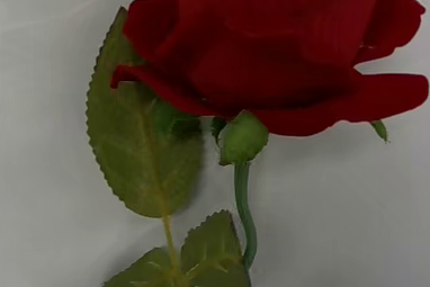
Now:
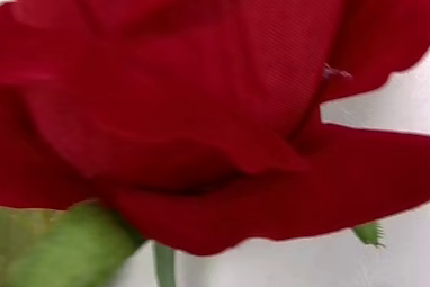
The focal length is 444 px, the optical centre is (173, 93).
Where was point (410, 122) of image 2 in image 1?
hidden
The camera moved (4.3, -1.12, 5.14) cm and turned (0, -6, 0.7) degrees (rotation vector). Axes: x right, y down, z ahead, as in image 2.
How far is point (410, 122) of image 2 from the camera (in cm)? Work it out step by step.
Same point in image 1: hidden, so can't triangulate
Depth ≈ 12.5 cm
